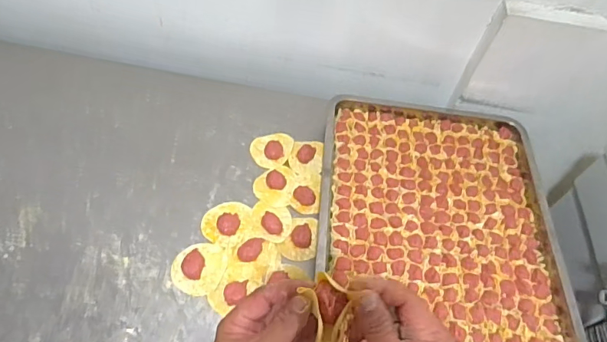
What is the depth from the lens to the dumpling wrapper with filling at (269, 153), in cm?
80.8
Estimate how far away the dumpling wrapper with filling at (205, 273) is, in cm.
66.3
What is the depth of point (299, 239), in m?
0.708
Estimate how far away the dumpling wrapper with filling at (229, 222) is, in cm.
71.3
